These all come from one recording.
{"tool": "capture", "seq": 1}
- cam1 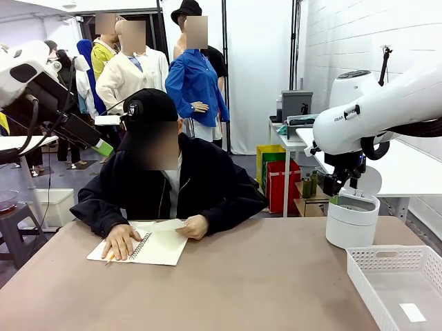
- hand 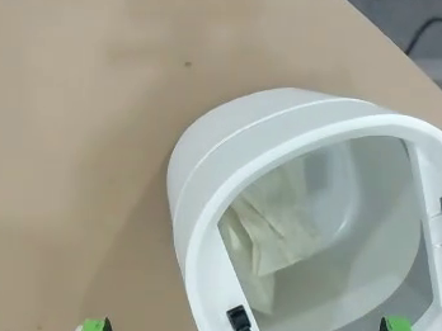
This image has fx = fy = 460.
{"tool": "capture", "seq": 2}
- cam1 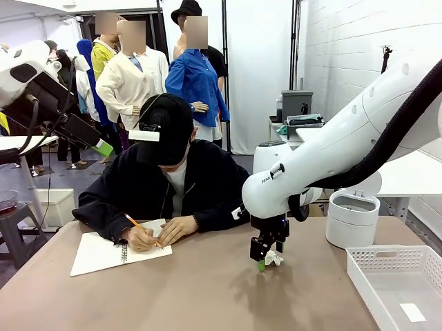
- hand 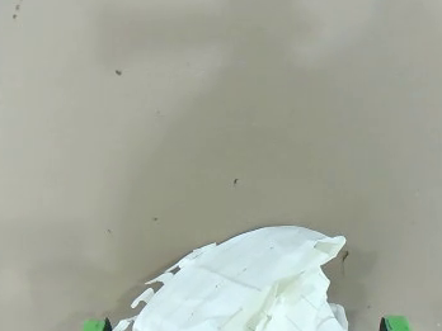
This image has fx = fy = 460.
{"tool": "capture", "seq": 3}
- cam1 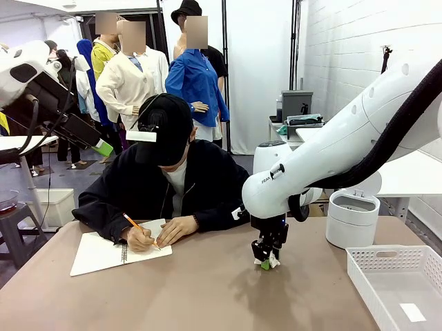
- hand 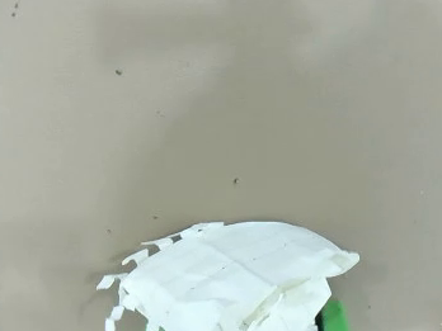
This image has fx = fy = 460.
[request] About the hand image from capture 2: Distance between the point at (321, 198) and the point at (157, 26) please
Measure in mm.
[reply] approximately 68 millimetres
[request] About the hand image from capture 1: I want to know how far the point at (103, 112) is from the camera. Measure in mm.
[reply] approximately 277 millimetres
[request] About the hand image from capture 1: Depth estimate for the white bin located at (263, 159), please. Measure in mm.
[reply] approximately 160 millimetres
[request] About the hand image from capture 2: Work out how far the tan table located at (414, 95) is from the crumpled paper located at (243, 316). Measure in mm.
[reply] approximately 77 millimetres
